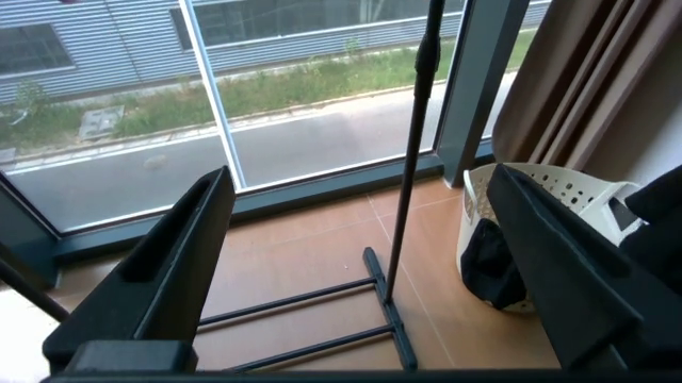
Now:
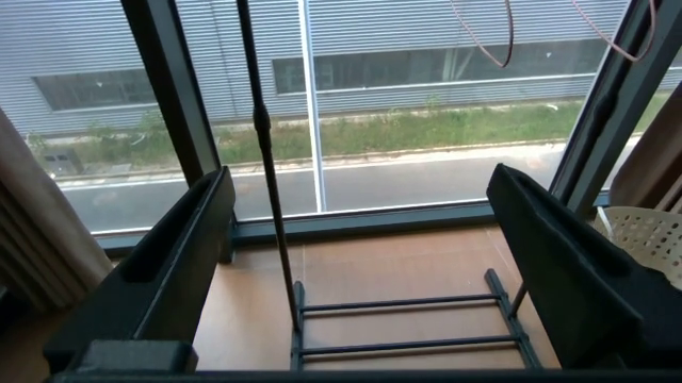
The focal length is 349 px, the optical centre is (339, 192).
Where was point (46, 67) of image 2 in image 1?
out of view
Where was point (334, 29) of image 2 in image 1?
out of view
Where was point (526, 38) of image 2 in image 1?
out of view
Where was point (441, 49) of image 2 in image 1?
out of view
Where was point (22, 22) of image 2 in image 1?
out of view
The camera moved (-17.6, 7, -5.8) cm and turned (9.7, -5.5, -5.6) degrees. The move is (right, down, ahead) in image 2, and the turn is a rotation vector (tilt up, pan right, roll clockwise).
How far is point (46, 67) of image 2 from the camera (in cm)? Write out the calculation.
Same point in image 1: out of view, so can't triangulate
Depth ≈ 112.3 cm
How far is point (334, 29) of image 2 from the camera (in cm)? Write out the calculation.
Same point in image 1: out of view, so can't triangulate
Depth ≈ 113.3 cm
